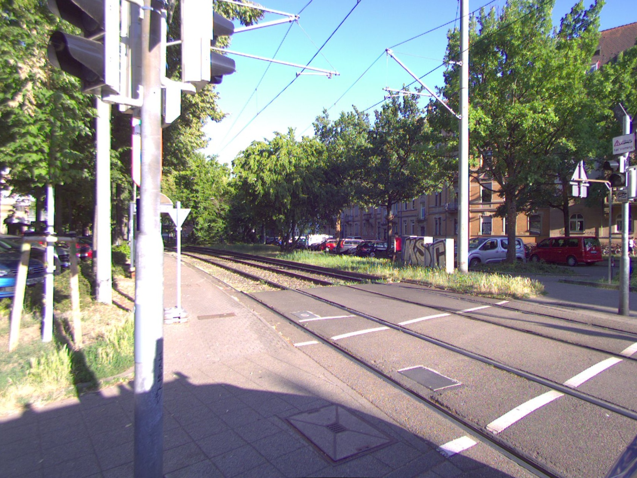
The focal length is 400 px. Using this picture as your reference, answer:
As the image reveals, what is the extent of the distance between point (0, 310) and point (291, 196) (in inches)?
925

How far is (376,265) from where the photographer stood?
15.6 meters

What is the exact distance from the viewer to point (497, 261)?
19989mm

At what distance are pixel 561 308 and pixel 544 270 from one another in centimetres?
1073

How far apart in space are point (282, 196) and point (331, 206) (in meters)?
6.82

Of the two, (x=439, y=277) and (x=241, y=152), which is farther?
(x=241, y=152)

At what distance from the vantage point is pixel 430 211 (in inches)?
2053

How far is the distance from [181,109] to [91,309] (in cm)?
669

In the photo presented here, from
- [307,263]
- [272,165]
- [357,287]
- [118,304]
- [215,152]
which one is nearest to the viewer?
[118,304]

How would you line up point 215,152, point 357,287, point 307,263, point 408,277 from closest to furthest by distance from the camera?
1. point 357,287
2. point 408,277
3. point 307,263
4. point 215,152

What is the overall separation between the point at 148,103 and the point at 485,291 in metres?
9.38

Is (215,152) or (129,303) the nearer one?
(129,303)

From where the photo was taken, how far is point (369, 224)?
7181 cm

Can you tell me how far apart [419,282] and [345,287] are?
252 centimetres

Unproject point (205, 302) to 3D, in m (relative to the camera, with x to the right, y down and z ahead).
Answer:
(-2.39, 1.29, 8.53)

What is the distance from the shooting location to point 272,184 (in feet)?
97.9

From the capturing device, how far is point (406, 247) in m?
16.3

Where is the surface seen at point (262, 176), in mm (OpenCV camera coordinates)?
(-4164, -4467, 29542)

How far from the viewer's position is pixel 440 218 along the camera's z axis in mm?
50282

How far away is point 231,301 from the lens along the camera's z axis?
8566mm

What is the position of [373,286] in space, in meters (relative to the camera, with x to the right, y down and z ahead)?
(1.62, 1.34, 11.49)

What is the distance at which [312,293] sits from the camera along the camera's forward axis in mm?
10492

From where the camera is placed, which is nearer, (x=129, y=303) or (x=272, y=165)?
(x=129, y=303)
